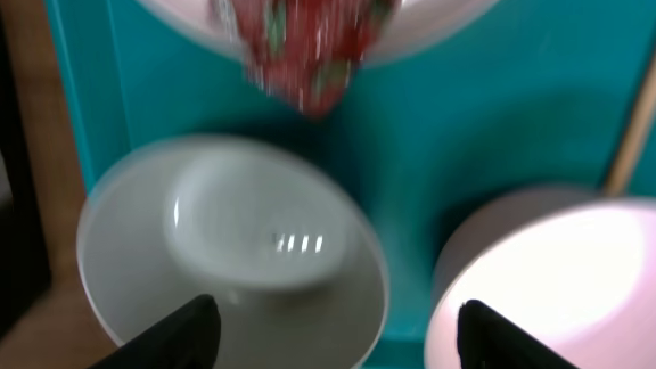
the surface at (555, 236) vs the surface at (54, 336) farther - the surface at (54, 336)
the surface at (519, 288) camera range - 0.175 m
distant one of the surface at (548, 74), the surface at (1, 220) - the surface at (1, 220)
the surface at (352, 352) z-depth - 0.153 m
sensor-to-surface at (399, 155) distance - 0.166 m
